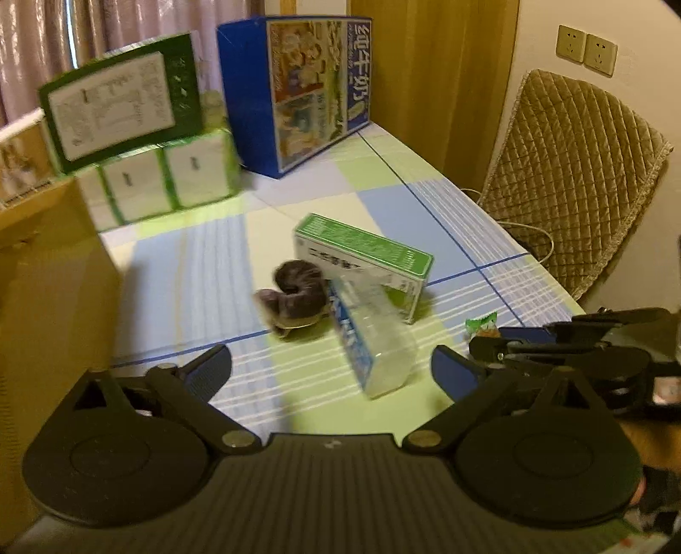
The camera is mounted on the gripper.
Prompt: I'd like to know the distance between the candy near [482, 324] and the quilted chair near [570, 179]. (in centimetres)
Response: Around 60.3cm.

Prompt: In this image, which is closer: the green carton near [366, 260] or the blue milk carton case near [307, 90]?
Response: The green carton.

Prompt: Can you tell if the green-and-white box near [124, 107] is closer to the camera than the blue label near [354, 339]?
Response: No.

Prompt: how about the quilted chair near [570, 179], is it farther than 40cm from the camera
Response: Yes.

